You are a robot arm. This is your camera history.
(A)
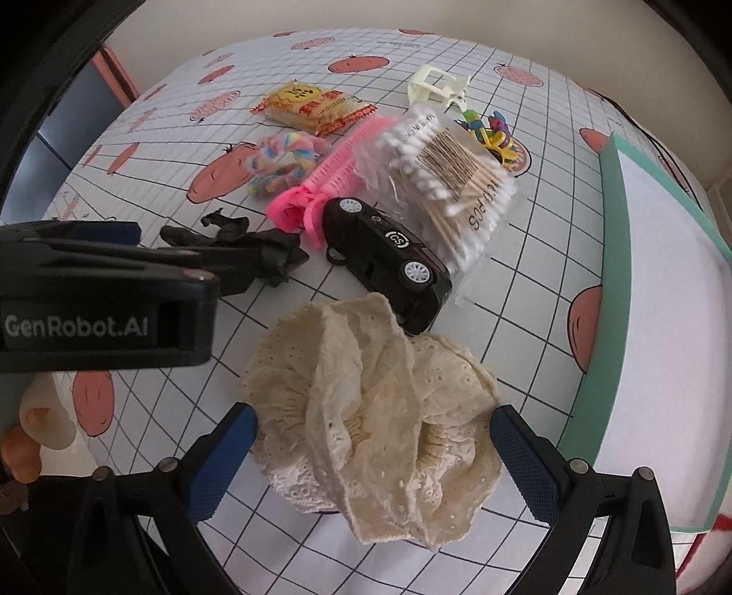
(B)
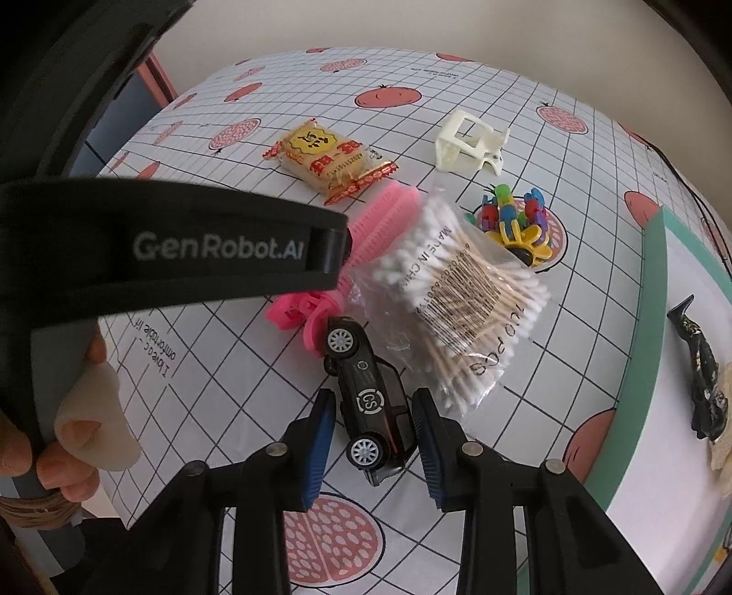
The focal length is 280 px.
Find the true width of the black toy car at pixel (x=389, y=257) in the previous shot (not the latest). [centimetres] Approx. 3.3 cm.
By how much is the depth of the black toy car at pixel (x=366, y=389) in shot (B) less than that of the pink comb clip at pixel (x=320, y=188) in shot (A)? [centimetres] 2.8 cm.
